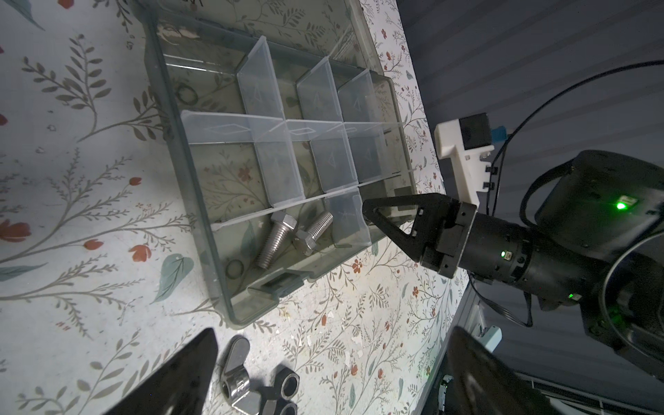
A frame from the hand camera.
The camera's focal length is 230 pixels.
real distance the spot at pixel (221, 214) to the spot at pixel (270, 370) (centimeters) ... 14
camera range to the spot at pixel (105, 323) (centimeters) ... 15
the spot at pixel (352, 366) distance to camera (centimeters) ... 29
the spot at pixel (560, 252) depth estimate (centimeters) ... 20
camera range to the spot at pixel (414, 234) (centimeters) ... 24
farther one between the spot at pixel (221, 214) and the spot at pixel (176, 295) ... spot at pixel (221, 214)
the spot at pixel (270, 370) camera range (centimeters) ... 21
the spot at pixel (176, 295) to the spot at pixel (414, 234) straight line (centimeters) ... 22
